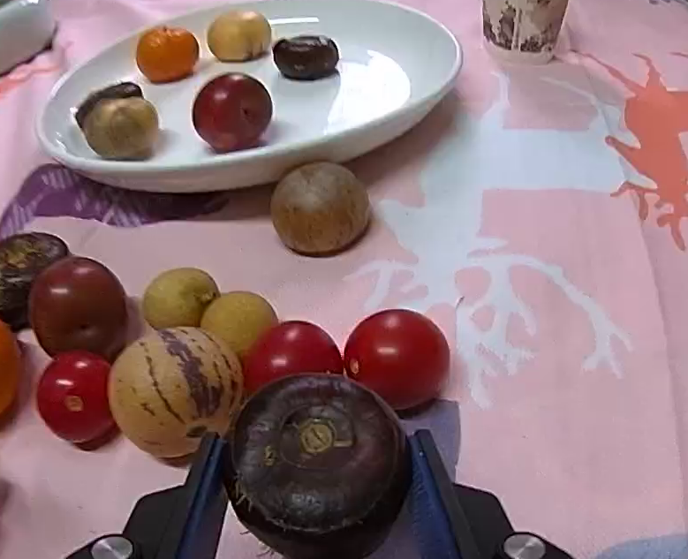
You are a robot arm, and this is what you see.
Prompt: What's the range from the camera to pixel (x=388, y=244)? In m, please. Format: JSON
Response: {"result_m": 0.224}

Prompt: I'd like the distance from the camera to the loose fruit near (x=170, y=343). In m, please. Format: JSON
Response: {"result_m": 0.146}

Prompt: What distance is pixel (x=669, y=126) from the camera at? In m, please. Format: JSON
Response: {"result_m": 0.266}

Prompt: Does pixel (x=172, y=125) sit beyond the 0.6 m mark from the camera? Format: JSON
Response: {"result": false}

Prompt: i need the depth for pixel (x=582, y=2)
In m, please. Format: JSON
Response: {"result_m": 0.429}

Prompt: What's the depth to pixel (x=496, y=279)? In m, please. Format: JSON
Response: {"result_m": 0.203}

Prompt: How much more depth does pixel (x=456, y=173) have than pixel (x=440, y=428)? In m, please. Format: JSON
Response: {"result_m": 0.090}

